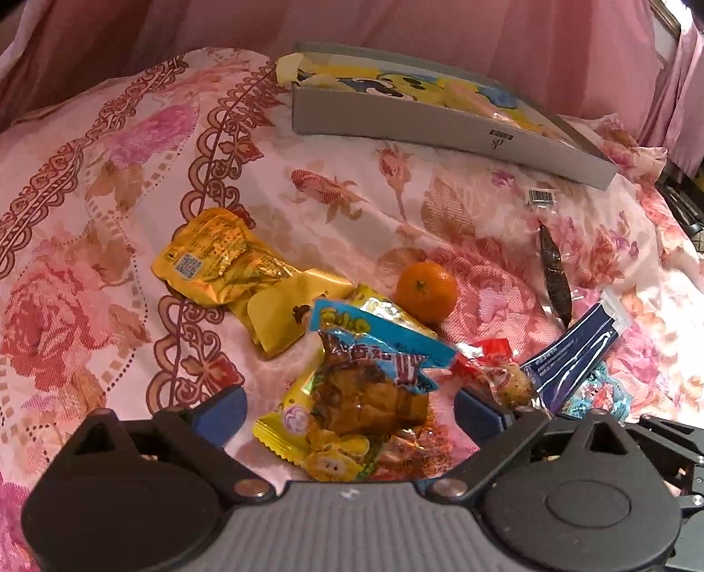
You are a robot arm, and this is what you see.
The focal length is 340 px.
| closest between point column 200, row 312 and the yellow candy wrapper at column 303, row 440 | yellow candy wrapper at column 303, row 440 |
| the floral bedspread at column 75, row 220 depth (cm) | 17.5 |
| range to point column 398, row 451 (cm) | 12.9 |
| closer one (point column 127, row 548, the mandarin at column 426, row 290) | point column 127, row 548 |
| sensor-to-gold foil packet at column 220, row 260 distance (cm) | 18.0 |
